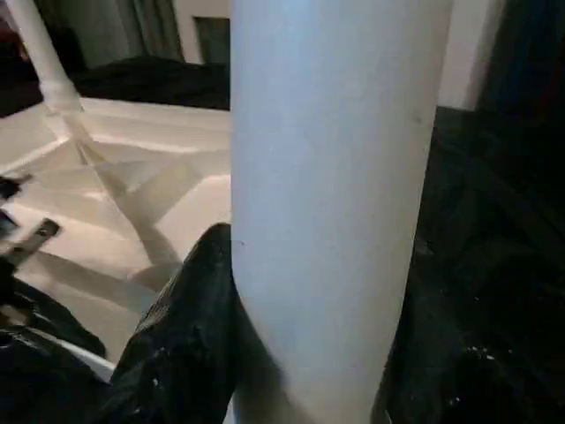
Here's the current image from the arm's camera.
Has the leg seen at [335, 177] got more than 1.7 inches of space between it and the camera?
Yes
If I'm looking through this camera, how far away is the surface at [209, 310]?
3 inches
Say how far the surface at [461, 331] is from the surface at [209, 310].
2 inches
